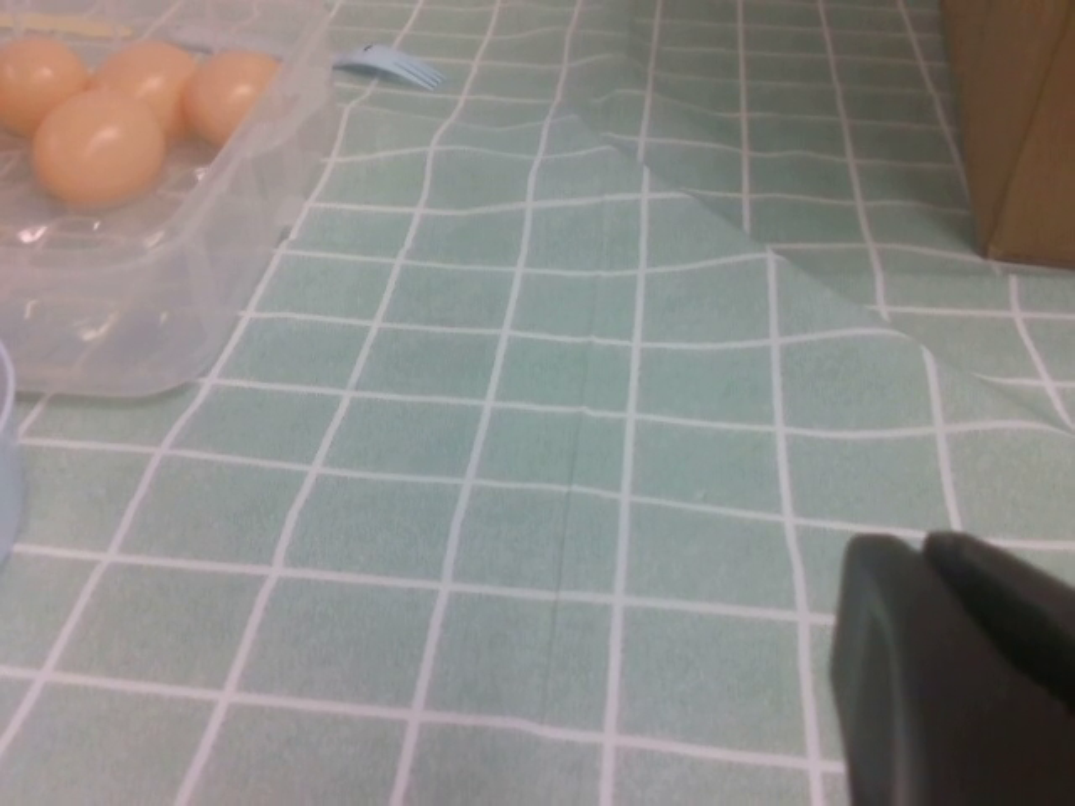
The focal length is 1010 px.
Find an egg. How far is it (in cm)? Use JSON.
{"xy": [98, 143], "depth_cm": 38.7}
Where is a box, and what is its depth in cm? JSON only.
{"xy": [1010, 46], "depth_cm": 39.3}
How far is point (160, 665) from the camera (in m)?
0.257
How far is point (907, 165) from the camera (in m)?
0.441
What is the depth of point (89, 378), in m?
0.330
